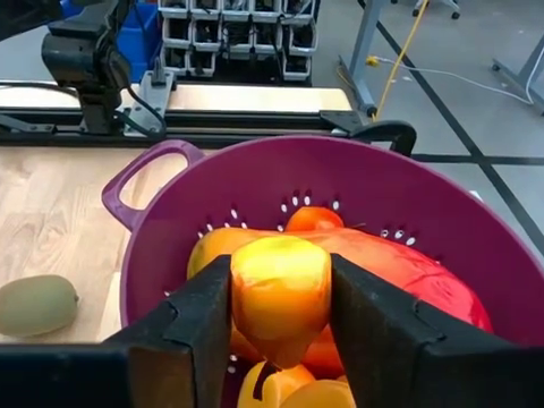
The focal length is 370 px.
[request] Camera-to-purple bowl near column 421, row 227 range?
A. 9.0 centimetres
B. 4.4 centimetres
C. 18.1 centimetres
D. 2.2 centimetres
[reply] C
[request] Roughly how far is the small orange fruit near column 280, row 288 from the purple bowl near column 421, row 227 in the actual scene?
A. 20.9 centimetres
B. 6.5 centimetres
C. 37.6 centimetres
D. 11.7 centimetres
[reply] D
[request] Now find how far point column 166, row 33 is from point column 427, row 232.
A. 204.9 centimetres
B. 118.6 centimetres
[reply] A
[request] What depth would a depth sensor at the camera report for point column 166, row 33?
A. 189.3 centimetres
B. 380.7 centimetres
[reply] A
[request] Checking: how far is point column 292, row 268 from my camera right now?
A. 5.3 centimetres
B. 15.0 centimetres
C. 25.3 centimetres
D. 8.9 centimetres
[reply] D
